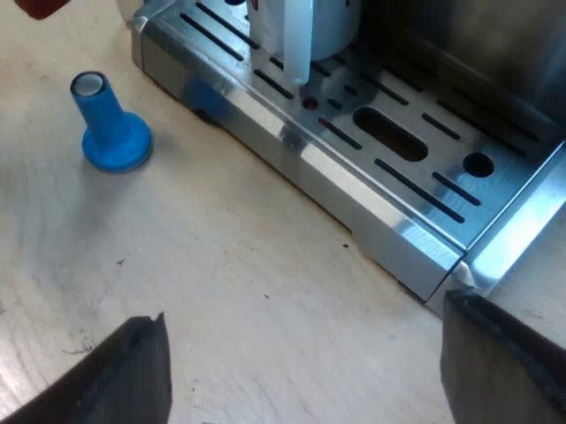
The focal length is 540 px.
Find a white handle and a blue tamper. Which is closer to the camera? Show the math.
White handle: at (297, 26), depth ≈ 30.5 cm
Blue tamper: at (117, 139), depth ≈ 39.1 cm
Compare the depths: 30.5 < 39.1
Answer: white handle
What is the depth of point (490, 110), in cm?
35.9
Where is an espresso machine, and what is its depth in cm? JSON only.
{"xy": [423, 132], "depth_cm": 35.2}
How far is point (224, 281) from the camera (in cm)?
36.7
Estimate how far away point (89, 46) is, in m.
0.470
